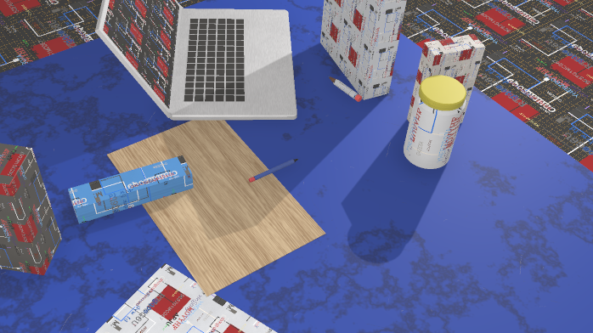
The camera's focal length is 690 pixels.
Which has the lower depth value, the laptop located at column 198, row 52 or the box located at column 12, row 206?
the box

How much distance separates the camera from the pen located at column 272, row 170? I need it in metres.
1.17 m

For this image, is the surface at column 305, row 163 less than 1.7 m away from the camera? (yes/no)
yes

